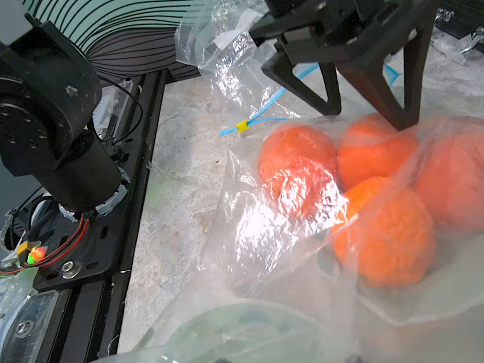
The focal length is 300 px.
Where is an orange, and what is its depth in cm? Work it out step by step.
Pixel: (376, 148)
Opposite edges: (338, 158), (415, 134)
Span in pixels = √((415 - 338)² + (158 - 134)²) = 81 px
Real span ≈ 5.8 cm
Depth = focal length · real span / span in pixels = 300 · 5.8 / 81 = 21.5 cm
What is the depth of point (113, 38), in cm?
49.3
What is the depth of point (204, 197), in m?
0.310
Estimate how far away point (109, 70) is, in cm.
52.2
